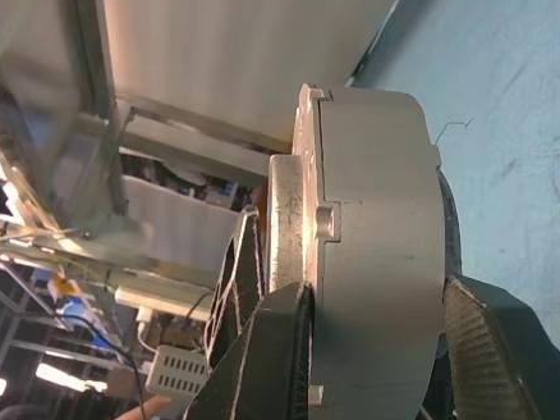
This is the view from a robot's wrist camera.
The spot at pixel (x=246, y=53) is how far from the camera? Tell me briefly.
I'd say 35.5 in.
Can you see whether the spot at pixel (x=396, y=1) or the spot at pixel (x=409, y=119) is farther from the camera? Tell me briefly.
The more distant is the spot at pixel (x=396, y=1).
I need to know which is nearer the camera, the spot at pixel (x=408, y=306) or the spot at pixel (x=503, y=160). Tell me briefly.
That's the spot at pixel (x=408, y=306).
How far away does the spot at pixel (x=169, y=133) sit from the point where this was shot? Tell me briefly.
43.6 in from the camera.
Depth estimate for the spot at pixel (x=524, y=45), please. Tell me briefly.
12.0 in.
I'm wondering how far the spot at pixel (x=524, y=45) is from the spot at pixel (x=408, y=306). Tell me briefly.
They're about 10.8 in apart.
